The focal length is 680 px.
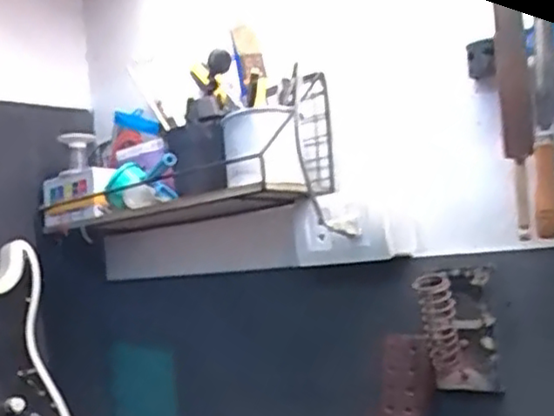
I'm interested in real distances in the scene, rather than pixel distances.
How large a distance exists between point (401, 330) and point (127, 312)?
474 millimetres

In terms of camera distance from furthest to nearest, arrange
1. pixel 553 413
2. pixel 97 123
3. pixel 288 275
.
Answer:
pixel 97 123, pixel 288 275, pixel 553 413

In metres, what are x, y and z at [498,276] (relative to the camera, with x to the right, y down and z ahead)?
(0.218, 0.067, 0.687)

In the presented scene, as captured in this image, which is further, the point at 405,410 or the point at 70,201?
the point at 70,201

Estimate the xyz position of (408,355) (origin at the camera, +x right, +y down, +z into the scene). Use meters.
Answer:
(0.137, 0.153, 0.715)

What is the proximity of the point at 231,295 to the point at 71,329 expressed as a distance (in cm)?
30.5

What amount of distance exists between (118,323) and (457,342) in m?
0.542

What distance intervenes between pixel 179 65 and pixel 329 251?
1.163ft

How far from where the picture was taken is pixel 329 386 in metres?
0.843

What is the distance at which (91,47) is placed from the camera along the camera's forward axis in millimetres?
1109

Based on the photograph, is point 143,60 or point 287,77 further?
point 143,60

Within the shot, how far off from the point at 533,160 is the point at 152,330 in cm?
59.9

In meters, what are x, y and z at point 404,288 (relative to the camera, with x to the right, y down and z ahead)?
(0.122, 0.077, 0.663)

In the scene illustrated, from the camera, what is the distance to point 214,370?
0.947 m

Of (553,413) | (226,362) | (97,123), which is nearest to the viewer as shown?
(553,413)

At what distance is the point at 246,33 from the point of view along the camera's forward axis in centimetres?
84.1

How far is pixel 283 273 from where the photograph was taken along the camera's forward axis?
2.761 feet

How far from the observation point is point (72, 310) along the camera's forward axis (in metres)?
1.051

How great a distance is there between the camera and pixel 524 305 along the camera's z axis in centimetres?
67.6

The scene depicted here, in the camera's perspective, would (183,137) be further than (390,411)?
Yes

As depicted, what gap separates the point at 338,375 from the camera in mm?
827

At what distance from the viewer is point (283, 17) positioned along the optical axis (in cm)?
81.1

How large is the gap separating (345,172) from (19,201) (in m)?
0.484
